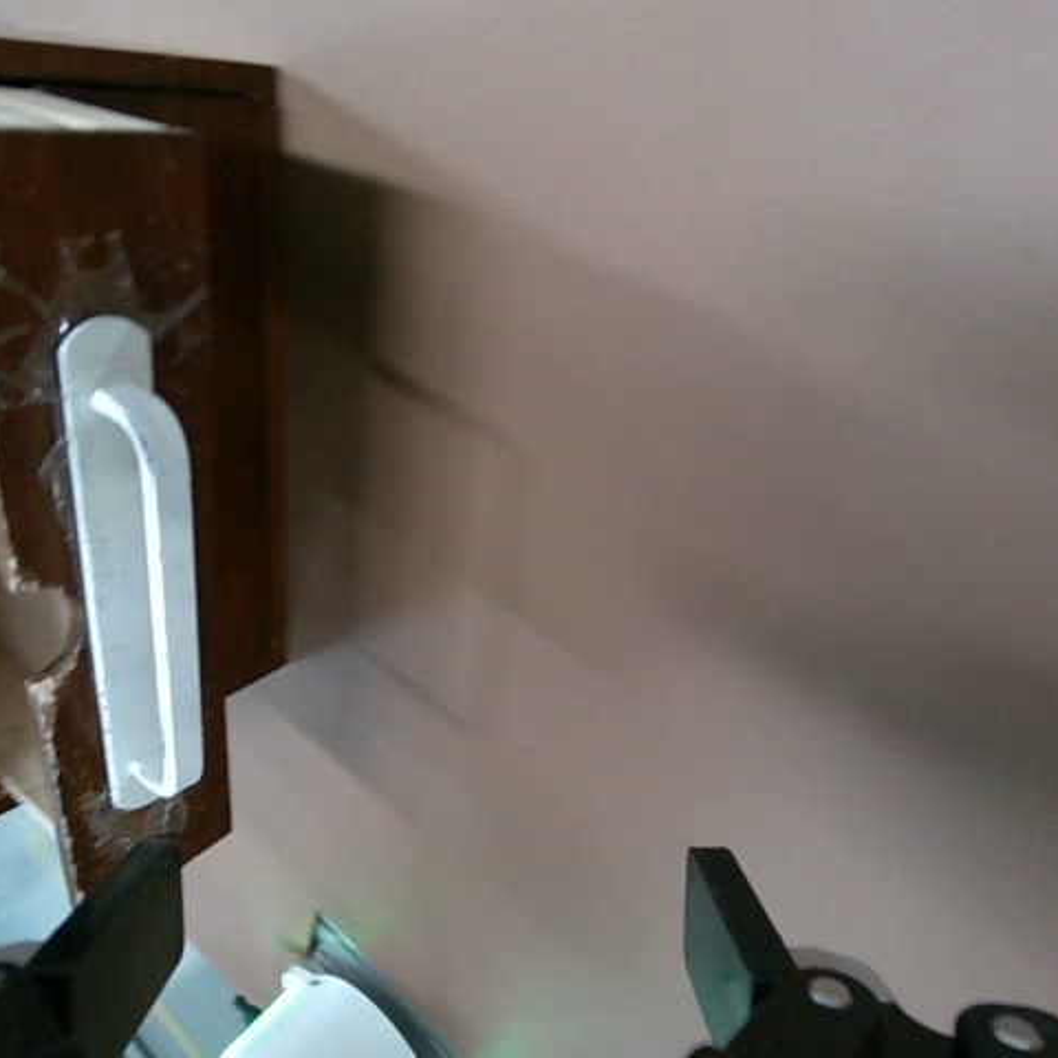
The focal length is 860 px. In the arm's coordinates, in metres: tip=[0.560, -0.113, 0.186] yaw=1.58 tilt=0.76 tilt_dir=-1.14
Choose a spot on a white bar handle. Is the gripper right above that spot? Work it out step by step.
White bar handle: at (133, 591)
Where the gripper would land: (808, 509)
Error right in the image ≈ -0.175 m
Error up in the image ≈ -0.026 m
Image right, in the arm's axes = (cos(yaw), sin(yaw)) = (cos(1.58), sin(1.58)) = (-0.009, 1.000)
Image up, in the arm's axes = (-sin(yaw), cos(yaw)) = (-1.000, -0.009)
Move = error right * image right + error up * image up = -0.175 * (-0.009, 1.000) + (-0.026) * (-1.000, -0.009) = (0.028, -0.175) m
Goal = tip + move = (0.560, -0.113) + (0.028, -0.175) = (0.588, -0.288) m
Distance to move = sqrt(0.028^2 + (-0.175)^2) = 0.177 m
Lined up (within 0.02 m)? 0.177 >= 0.02, so no
